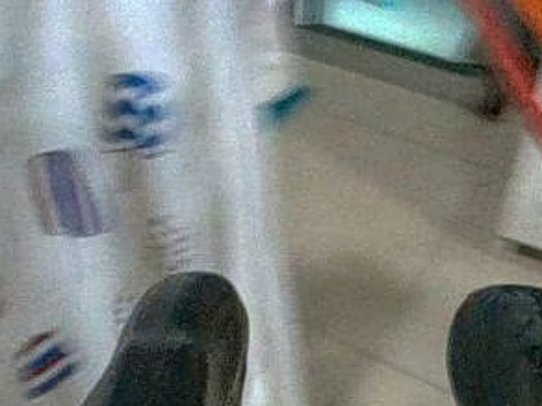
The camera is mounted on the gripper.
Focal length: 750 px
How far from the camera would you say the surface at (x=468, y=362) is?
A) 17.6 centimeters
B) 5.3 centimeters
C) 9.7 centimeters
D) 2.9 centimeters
C) 9.7 centimeters

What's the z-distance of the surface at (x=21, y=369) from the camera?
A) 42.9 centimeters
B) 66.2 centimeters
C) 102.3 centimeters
A) 42.9 centimeters

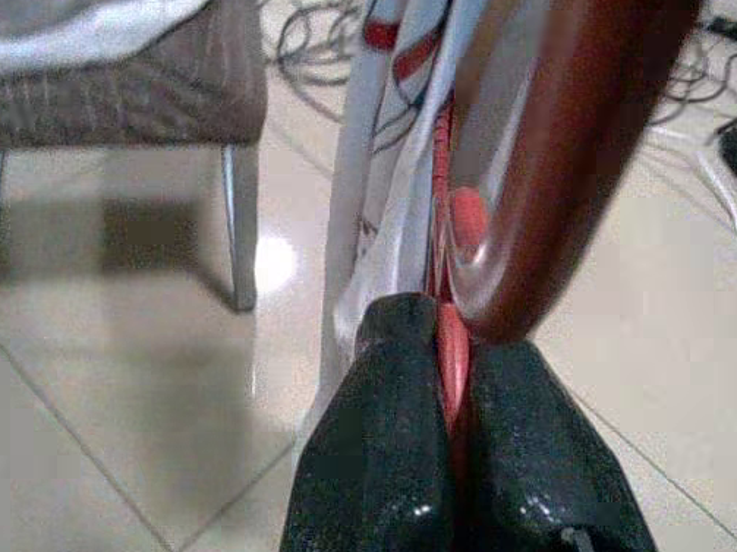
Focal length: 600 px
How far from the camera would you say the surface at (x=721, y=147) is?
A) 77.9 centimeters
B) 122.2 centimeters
B) 122.2 centimeters

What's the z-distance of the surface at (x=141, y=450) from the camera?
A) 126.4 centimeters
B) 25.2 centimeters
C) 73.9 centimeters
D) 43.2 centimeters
C) 73.9 centimeters

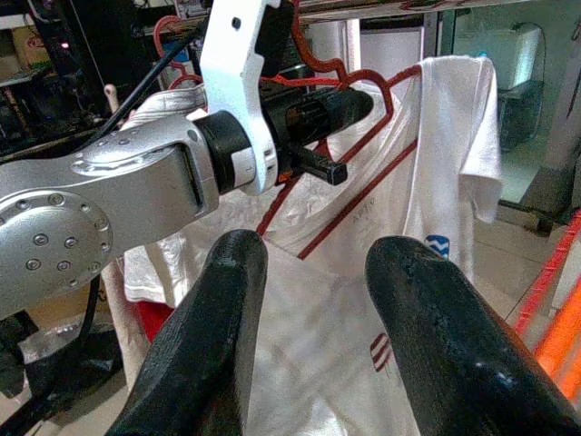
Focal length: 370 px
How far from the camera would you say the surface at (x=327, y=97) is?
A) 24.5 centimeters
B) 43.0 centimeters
A) 24.5 centimeters

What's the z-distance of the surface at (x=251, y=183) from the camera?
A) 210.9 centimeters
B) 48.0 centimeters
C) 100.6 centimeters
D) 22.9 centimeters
D) 22.9 centimeters

